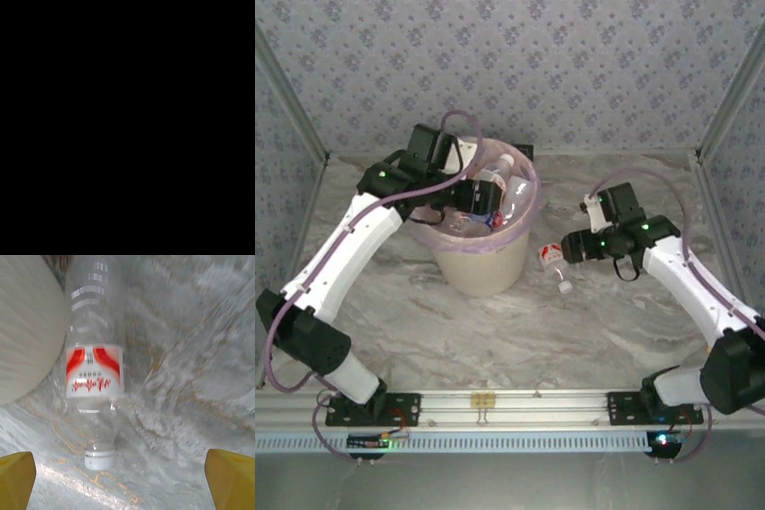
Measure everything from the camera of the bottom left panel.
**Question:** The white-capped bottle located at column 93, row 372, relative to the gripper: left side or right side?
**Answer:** Left

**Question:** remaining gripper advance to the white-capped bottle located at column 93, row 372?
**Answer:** 10.9 centimetres

